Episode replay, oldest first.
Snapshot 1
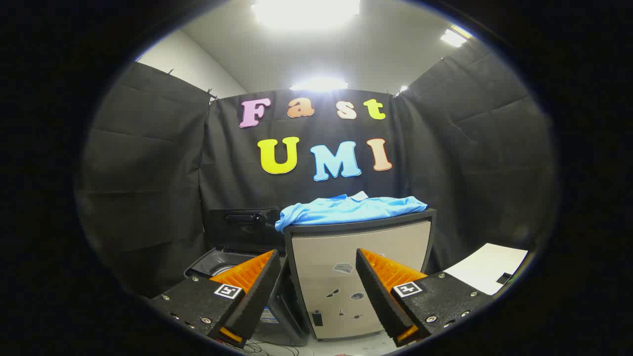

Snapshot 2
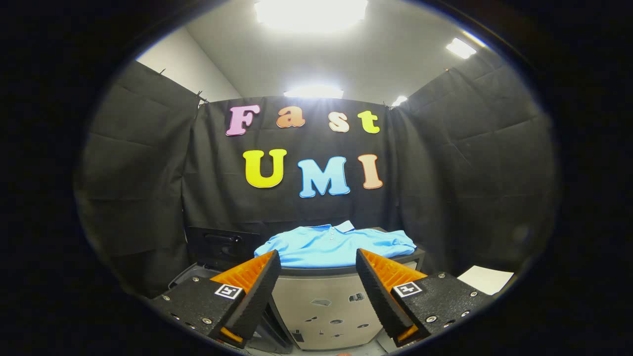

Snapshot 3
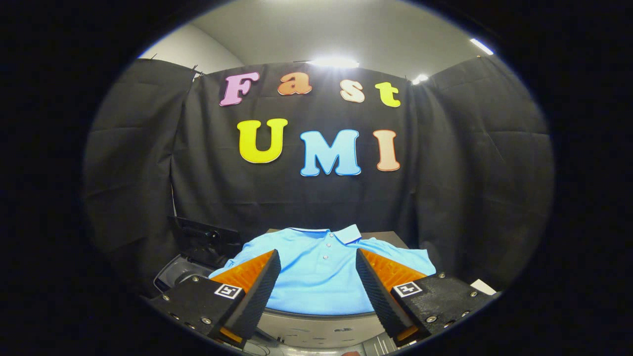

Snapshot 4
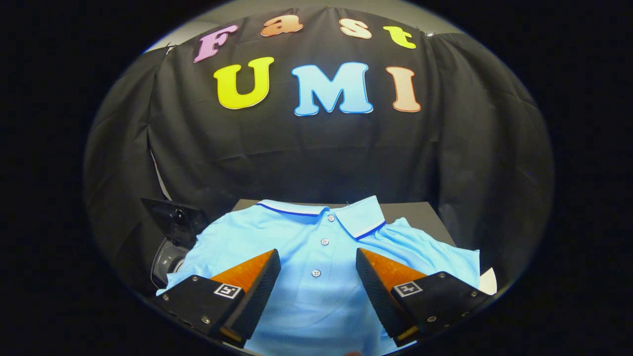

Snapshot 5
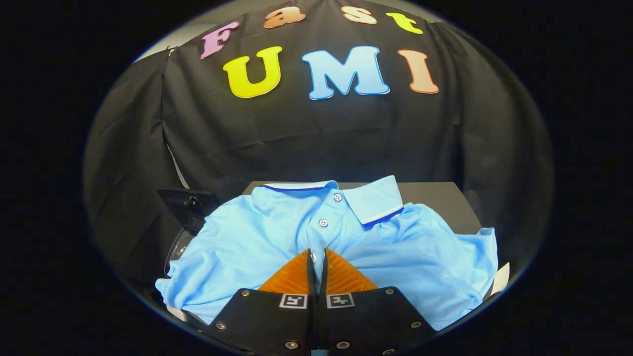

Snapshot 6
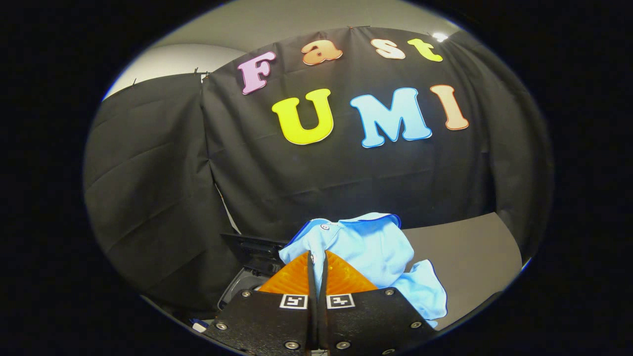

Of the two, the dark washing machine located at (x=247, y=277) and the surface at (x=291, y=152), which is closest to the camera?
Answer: the dark washing machine located at (x=247, y=277)
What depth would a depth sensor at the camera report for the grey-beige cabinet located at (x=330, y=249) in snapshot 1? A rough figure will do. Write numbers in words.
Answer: fourteen inches
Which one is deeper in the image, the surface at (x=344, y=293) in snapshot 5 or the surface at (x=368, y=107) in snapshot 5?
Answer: the surface at (x=368, y=107) in snapshot 5
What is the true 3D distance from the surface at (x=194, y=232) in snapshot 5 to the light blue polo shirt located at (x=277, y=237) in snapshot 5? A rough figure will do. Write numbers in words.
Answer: twenty-one inches
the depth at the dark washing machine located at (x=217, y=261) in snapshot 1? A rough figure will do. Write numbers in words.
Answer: twenty-one inches
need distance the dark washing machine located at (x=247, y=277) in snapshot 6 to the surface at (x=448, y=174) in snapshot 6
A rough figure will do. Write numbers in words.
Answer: forty-three inches
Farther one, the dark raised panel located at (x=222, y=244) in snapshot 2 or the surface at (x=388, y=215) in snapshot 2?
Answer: the surface at (x=388, y=215) in snapshot 2
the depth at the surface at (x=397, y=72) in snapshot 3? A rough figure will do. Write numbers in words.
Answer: thirty-seven inches
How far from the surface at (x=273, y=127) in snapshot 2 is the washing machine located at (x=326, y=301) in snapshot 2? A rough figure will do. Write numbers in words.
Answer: fifty inches
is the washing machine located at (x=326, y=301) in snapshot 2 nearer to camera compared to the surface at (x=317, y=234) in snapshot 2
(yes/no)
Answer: yes
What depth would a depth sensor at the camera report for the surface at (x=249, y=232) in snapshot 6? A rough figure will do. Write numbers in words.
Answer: thirty-seven inches
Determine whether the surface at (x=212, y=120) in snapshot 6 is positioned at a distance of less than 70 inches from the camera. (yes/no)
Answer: yes
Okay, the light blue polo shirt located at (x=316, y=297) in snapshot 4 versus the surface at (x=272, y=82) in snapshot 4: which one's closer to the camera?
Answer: the light blue polo shirt located at (x=316, y=297) in snapshot 4
